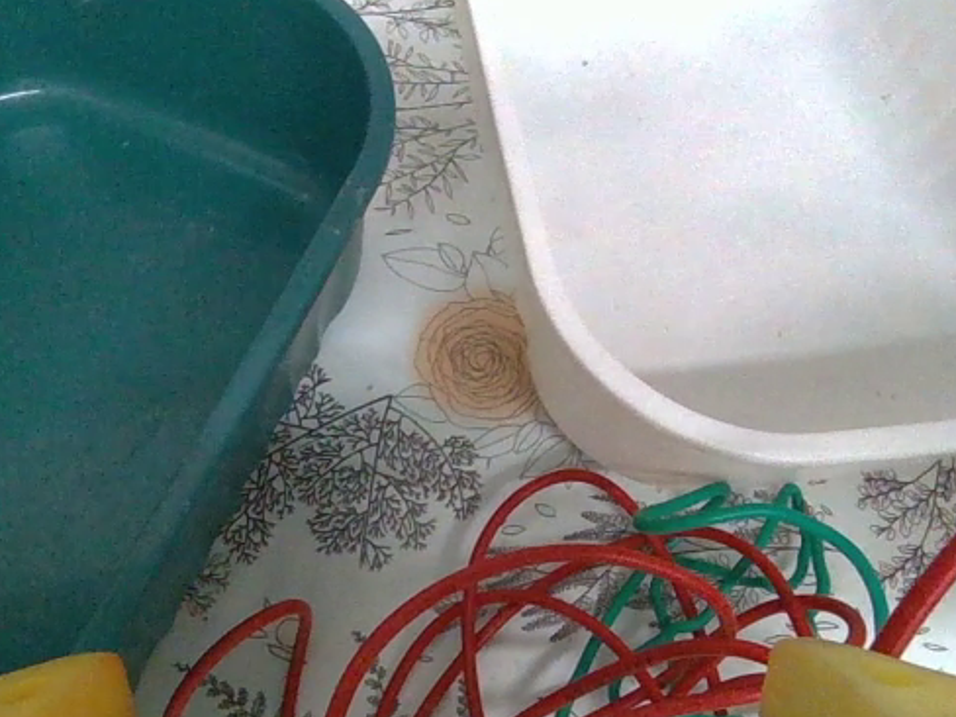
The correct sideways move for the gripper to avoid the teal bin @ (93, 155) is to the right.
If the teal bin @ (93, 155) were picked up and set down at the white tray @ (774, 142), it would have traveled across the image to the right.
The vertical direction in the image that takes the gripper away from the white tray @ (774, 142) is down.
